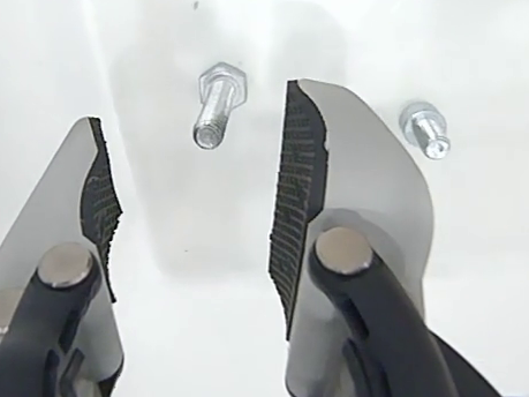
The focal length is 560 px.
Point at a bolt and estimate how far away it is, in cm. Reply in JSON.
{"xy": [223, 85], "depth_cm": 16.7}
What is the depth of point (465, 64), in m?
0.160
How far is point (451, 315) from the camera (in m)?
0.197
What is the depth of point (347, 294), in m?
0.081
